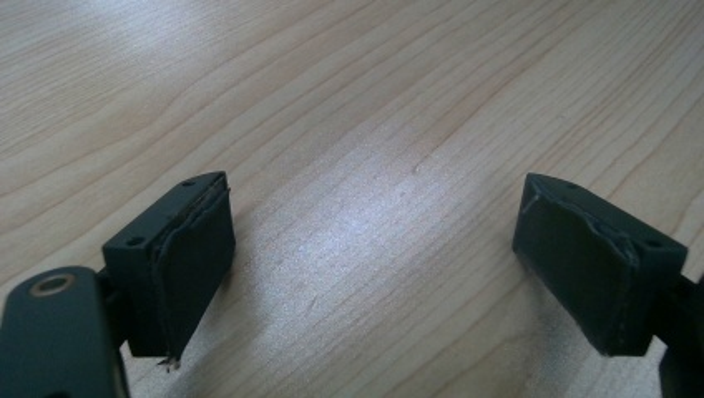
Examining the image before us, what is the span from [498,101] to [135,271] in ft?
0.394

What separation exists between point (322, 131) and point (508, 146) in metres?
0.062

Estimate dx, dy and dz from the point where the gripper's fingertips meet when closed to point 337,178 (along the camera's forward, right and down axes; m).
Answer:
(0.002, -0.014, -0.009)

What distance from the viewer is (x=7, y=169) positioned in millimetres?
112

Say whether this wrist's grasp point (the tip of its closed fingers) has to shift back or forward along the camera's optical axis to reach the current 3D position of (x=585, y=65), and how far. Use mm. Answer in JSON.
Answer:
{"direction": "forward", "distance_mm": 24}

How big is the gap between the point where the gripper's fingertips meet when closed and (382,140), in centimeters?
2.3

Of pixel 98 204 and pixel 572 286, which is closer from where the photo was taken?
pixel 572 286

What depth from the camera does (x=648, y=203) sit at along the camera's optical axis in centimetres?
11.2

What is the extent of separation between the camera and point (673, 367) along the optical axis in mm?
63

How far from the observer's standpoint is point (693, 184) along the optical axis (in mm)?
115

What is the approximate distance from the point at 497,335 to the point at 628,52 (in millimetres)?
123

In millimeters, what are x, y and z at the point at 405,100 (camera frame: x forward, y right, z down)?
(126, 19, -35)

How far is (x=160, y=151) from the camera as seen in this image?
0.116 meters

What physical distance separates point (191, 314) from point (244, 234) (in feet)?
0.112

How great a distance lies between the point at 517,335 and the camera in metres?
0.095

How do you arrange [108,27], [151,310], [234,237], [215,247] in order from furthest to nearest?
[108,27]
[234,237]
[215,247]
[151,310]

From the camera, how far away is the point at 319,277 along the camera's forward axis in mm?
101

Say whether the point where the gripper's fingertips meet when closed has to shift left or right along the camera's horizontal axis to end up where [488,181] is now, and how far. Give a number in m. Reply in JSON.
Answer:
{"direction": "right", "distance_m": 0.033}

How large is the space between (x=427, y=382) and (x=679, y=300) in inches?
2.18

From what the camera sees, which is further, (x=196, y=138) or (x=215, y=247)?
(x=196, y=138)

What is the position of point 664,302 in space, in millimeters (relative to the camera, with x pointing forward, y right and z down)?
(64, 56, 18)

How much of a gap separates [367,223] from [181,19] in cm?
11.1

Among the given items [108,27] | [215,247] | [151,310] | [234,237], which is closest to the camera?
[151,310]

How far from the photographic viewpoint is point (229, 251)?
0.100 meters

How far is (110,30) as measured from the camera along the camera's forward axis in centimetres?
13.7

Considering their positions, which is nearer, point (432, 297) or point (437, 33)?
point (432, 297)

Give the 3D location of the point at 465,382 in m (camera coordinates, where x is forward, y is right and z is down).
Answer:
(0.091, 0.029, 0.046)
